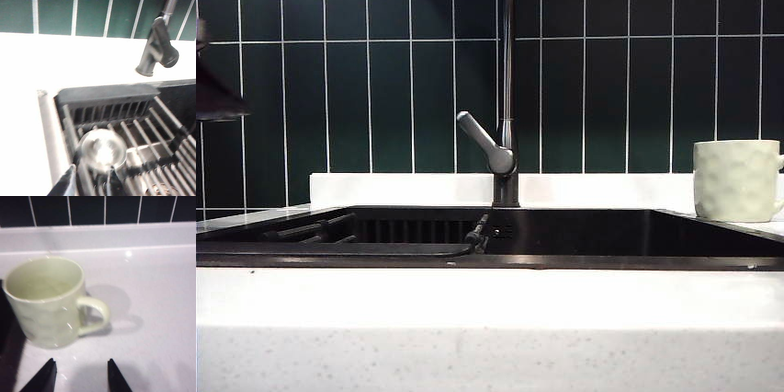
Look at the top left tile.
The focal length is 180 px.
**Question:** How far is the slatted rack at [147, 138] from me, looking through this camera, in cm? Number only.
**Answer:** 37.2

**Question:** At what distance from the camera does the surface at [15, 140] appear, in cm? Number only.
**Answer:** 24.6

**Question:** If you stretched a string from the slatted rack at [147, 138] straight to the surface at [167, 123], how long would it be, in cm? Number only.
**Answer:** 5.0

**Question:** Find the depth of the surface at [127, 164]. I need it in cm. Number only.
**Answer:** 32.2

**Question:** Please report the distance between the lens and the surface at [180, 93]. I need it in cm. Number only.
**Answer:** 45.1

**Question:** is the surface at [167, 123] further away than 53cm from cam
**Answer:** no

